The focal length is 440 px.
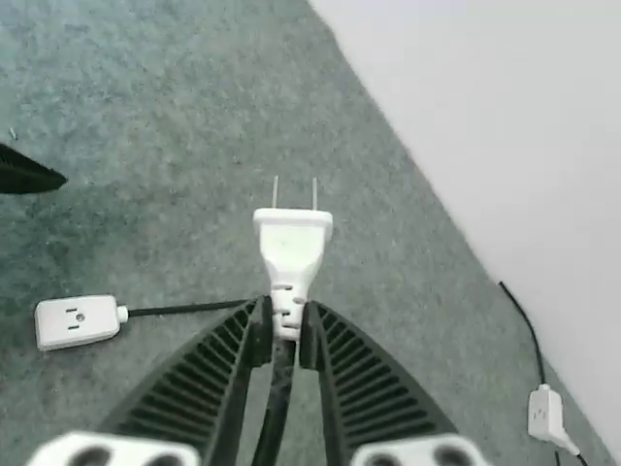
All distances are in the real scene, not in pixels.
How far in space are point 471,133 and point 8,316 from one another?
0.467m

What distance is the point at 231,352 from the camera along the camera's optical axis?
104 millimetres

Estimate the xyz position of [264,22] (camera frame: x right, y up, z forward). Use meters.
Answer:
(-0.066, 0.249, 0.519)

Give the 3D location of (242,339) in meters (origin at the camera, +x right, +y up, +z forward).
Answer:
(-0.020, -0.027, 0.112)

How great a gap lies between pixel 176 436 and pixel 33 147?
343 millimetres

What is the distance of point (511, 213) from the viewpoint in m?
0.510

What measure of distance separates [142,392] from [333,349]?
0.148 ft

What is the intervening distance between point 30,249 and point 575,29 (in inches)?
19.12

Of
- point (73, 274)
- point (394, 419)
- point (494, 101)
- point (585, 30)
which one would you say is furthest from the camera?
point (494, 101)

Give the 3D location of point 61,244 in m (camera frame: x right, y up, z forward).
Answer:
(-0.192, -0.008, 0.325)

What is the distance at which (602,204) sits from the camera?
44.1 cm

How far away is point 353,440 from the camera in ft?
0.269

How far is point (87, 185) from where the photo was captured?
0.350 metres

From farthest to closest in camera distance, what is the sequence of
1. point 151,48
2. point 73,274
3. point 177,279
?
point 151,48 → point 177,279 → point 73,274

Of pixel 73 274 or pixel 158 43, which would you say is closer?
pixel 73 274

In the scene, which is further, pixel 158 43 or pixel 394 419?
pixel 158 43

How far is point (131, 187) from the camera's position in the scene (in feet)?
1.202

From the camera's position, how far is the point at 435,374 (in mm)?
448

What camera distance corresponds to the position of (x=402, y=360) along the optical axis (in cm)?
43.6

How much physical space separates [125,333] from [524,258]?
43.6 cm

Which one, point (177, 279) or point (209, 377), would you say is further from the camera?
point (177, 279)

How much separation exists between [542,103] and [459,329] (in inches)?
9.90

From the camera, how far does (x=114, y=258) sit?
34.0 centimetres
